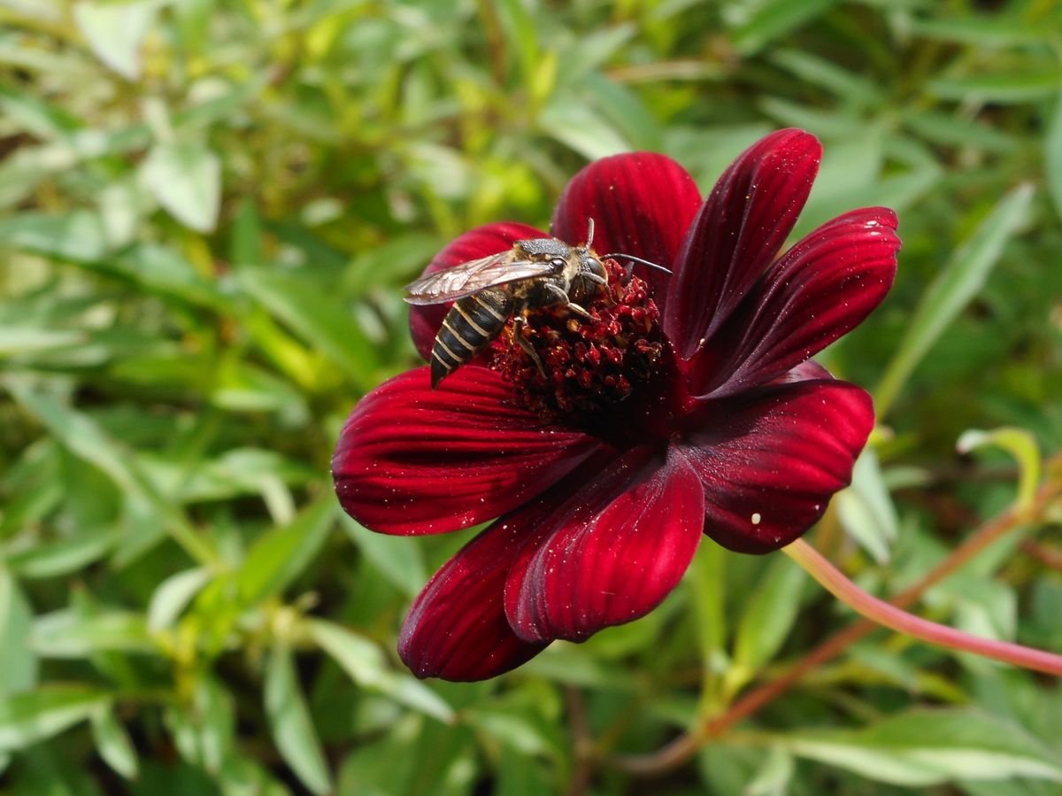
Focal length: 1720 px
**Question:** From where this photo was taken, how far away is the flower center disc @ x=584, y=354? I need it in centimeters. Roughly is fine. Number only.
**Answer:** 11

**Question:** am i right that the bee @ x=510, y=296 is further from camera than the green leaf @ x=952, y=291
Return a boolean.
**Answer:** False

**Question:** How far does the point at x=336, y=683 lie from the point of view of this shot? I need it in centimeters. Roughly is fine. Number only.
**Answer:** 15

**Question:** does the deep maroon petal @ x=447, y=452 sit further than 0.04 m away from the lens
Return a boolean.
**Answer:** True

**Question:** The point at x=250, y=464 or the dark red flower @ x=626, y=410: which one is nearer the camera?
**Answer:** dark red flower @ x=626, y=410

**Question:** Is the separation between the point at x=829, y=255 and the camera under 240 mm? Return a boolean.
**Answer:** True

